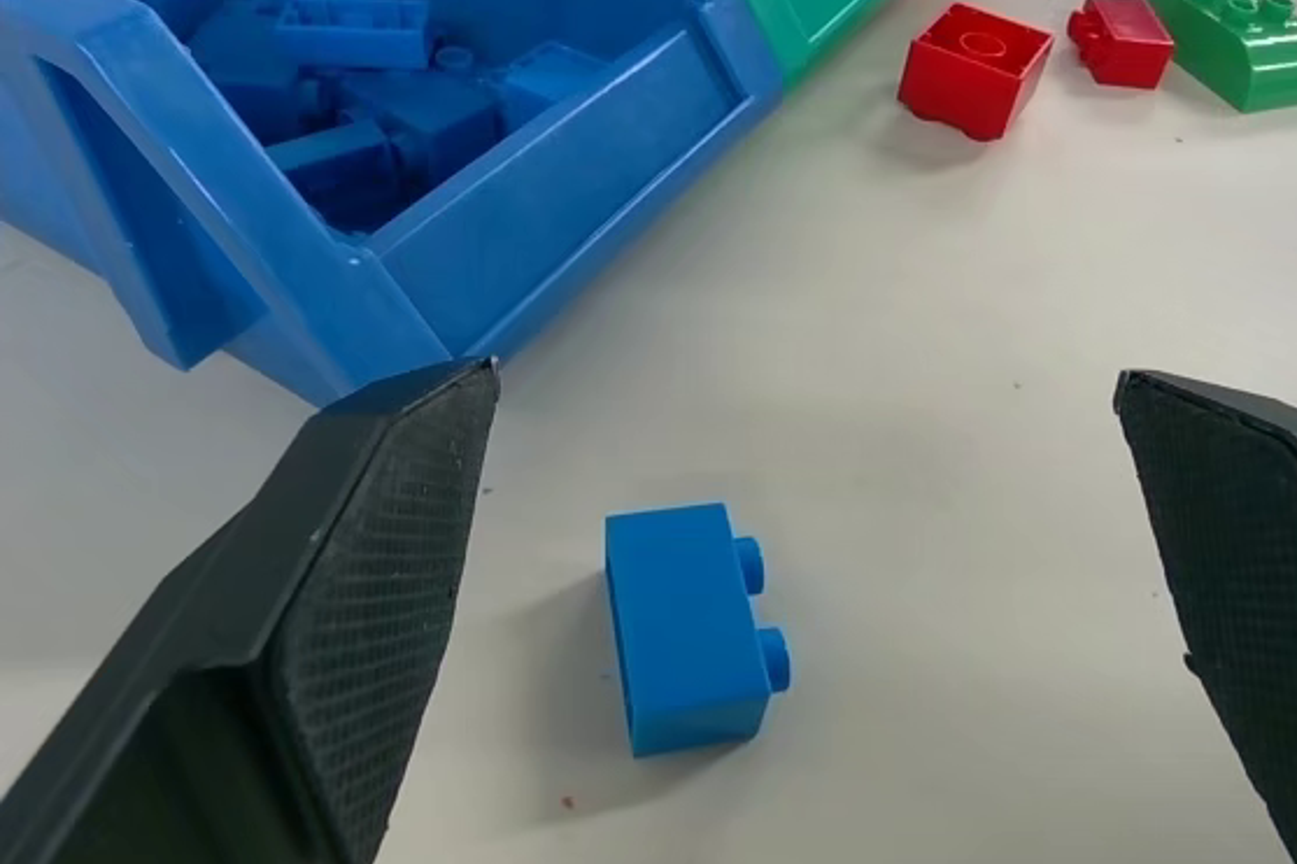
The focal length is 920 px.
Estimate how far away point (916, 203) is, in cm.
23.3
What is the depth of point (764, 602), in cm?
15.3
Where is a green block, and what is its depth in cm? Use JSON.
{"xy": [1244, 43], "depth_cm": 27.2}
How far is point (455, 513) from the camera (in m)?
0.089
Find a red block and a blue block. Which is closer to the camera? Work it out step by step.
Red block: at (974, 66), depth ≈ 24.1 cm
Blue block: at (702, 671), depth ≈ 12.7 cm
Compare the depths: 12.7 < 24.1
Closer: blue block
